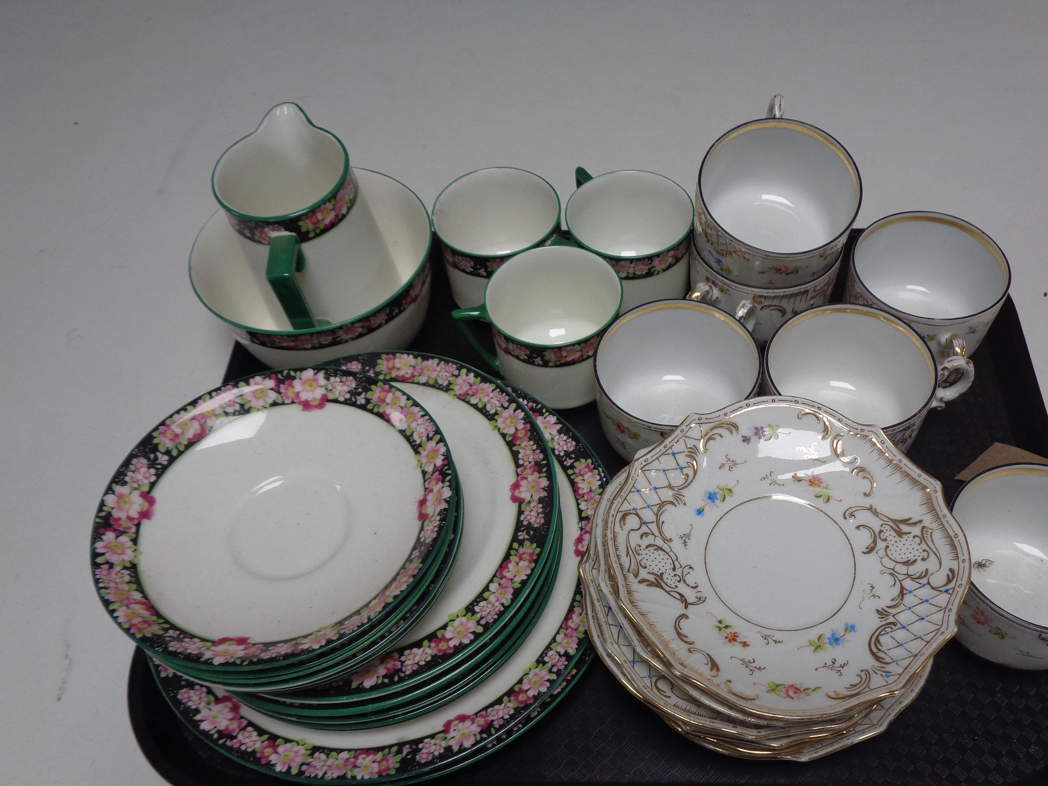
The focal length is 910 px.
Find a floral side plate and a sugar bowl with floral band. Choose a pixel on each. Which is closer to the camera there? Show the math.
Floral side plate: pixel (454, 719), depth ≈ 38.9 cm
Sugar bowl with floral band: pixel (330, 338), depth ≈ 45.2 cm
Compare the depths: 38.9 < 45.2
Closer: floral side plate
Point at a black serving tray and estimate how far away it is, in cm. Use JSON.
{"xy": [669, 770], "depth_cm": 41.3}
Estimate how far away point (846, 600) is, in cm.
39.4
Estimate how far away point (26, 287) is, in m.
0.624
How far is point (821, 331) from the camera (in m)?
0.497
